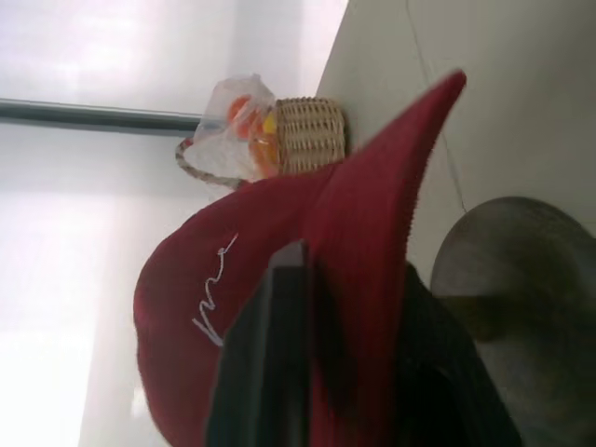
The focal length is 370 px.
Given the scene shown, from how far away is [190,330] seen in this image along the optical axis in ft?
0.434

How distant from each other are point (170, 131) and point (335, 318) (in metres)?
0.933

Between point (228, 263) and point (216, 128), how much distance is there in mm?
523

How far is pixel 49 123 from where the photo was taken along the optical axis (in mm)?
874

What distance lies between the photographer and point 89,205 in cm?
84.9

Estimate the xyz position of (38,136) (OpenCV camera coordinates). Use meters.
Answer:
(-0.612, -0.210, 0.858)

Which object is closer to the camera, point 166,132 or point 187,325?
point 187,325

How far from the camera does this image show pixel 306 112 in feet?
1.870

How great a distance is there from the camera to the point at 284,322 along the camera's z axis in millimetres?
64

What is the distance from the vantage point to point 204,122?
24.08 inches

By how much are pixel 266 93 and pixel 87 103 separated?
0.564 metres

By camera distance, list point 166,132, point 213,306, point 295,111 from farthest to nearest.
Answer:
point 166,132, point 295,111, point 213,306

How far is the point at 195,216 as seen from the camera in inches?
6.35

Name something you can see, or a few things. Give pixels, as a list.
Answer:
- hat stand [521,279]

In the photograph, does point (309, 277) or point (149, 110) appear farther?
point (149, 110)

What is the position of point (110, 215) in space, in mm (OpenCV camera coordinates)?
(-435, -22, 850)

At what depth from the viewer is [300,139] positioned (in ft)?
1.816

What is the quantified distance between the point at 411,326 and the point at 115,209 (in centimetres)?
90.6
